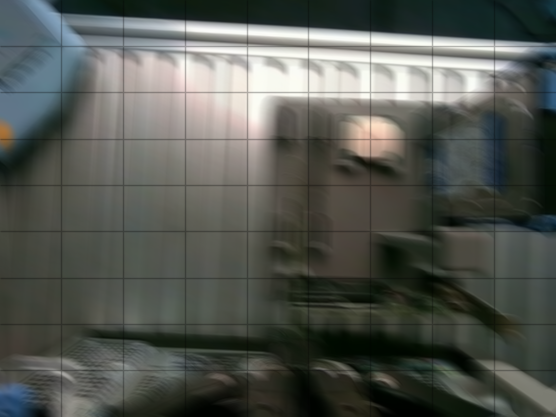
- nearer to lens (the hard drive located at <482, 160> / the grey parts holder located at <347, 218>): the hard drive
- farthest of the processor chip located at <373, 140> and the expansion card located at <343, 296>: the processor chip
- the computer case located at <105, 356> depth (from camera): 32 cm
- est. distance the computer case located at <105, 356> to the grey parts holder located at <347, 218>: 27 cm
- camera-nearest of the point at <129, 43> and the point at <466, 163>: the point at <466, 163>
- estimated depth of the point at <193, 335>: 35 cm
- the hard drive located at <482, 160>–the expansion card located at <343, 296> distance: 16 cm
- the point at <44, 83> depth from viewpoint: 33 cm
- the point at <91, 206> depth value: 36 cm
